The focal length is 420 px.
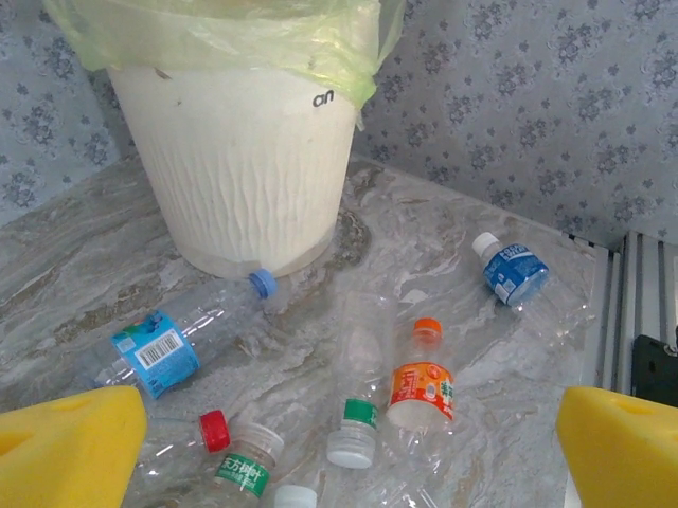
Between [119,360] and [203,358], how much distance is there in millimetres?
73

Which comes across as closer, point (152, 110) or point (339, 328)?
point (152, 110)

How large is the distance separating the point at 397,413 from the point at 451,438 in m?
0.064

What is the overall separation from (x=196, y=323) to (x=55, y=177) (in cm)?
35.4

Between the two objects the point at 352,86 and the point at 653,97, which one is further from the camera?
the point at 653,97

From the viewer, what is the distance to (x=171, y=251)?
0.524 meters

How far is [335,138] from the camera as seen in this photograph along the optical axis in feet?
1.291

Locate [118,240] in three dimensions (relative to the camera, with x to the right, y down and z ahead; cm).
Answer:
(-28.9, -1.8, 52.9)

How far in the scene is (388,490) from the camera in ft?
1.176

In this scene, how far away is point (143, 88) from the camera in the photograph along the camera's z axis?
0.320 meters

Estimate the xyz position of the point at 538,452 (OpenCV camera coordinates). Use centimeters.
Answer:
(18.6, 18.9, 39.3)

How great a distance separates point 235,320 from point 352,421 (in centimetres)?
16.2

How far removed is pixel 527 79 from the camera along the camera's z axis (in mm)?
584

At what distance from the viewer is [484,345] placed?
47.0cm

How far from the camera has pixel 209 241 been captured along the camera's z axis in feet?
1.473

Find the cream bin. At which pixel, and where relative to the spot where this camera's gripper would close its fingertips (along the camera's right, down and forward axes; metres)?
(238,159), offset (-0.092, -0.117, 0.265)

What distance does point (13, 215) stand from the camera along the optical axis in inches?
20.97

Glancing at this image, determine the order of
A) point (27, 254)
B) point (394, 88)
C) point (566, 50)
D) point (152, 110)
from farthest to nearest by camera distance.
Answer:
point (394, 88)
point (566, 50)
point (27, 254)
point (152, 110)
